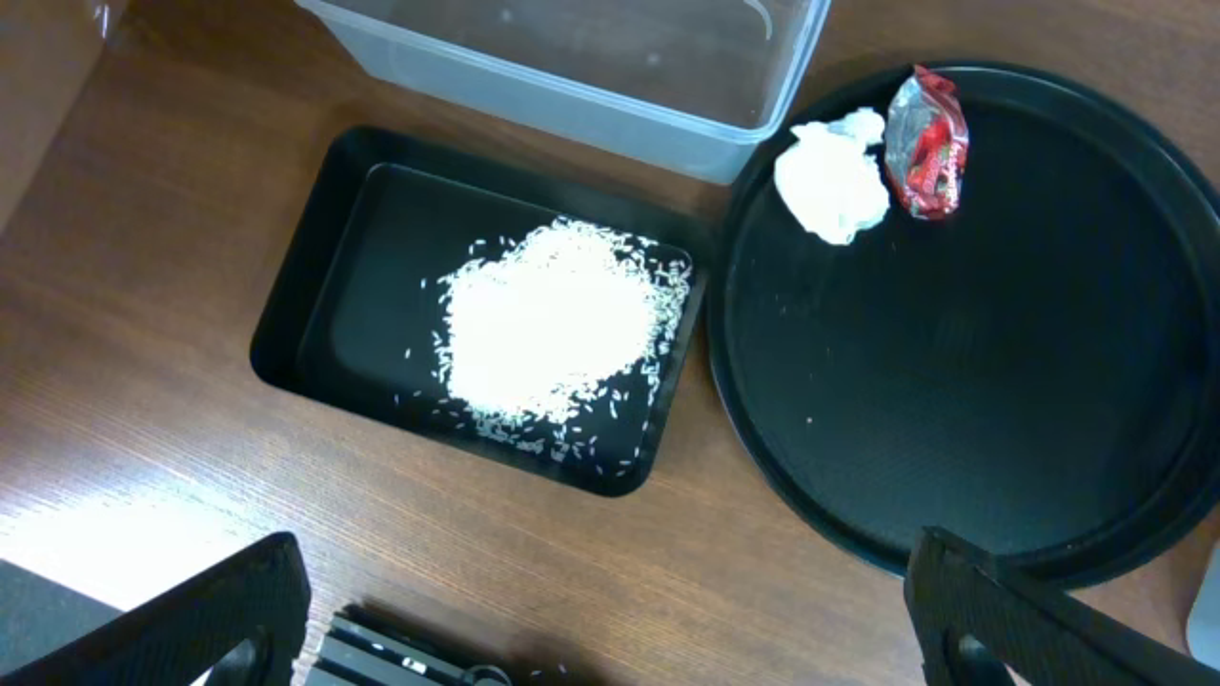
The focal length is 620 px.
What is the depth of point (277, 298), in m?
0.408
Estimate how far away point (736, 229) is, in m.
0.430
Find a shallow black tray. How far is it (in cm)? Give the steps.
Location: (412, 199)
Endpoints: (291, 243), (678, 366)
Apparent span = √((678 - 291)² + (366 - 243)²) = 406 px
Actual span ≈ 27.3 cm
Distance = focal length · actual span / apparent span = 620 · 27.3 / 406 = 41.7 cm
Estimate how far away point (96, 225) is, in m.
0.452
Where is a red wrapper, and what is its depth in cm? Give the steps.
Location: (925, 126)
Endpoints: (926, 69), (926, 218)
Apparent span = 218 - 69 = 149 px
Actual span ≈ 10.6 cm
Distance = focal length · actual span / apparent span = 620 · 10.6 / 149 = 44.1 cm
